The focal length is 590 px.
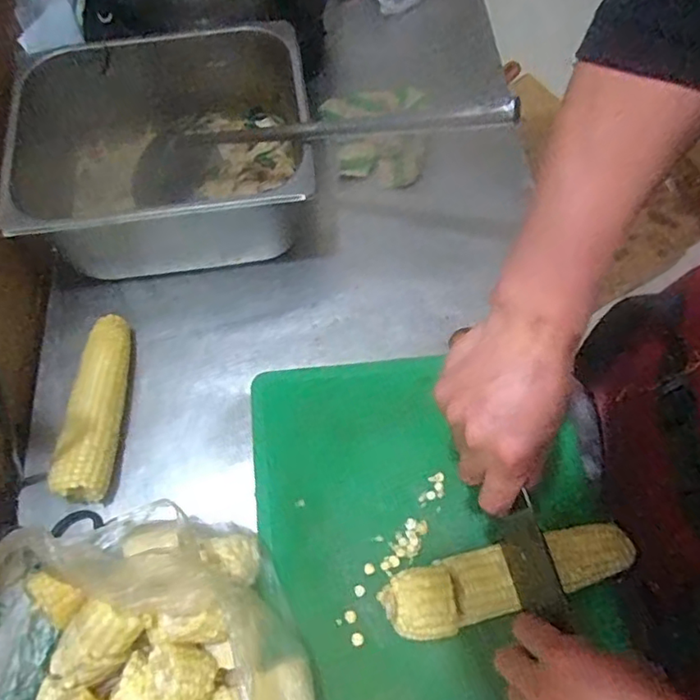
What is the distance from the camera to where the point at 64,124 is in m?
0.69

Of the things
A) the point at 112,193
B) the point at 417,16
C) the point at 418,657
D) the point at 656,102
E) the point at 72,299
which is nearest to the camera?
the point at 656,102

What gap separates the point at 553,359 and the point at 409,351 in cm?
29.0

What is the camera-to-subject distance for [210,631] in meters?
0.47

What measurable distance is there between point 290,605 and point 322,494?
10.8 cm

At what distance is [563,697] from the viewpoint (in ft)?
1.21

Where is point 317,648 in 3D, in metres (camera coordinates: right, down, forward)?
(-0.030, 0.266, 0.520)

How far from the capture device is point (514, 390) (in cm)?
39.7

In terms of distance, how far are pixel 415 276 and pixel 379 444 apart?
21.4 centimetres

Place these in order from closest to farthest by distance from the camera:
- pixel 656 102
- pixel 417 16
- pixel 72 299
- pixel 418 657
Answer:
pixel 656 102
pixel 418 657
pixel 72 299
pixel 417 16

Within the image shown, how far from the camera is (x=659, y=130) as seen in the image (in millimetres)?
356

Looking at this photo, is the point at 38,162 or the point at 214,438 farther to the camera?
the point at 38,162

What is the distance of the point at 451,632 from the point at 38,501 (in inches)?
17.02

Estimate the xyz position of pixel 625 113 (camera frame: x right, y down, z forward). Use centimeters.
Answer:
(15.9, -13.7, 35.6)

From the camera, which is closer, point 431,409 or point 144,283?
point 431,409

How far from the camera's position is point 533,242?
0.39 meters

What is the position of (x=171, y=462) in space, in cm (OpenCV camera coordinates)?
(-19.2, 12.1, 62.1)

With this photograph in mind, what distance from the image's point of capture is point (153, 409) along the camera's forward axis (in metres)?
0.65

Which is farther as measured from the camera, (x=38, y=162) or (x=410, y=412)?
(x=38, y=162)

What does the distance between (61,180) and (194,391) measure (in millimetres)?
338

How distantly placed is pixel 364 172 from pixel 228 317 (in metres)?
0.26

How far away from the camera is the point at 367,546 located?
1.842 feet

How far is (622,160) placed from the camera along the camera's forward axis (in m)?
0.36
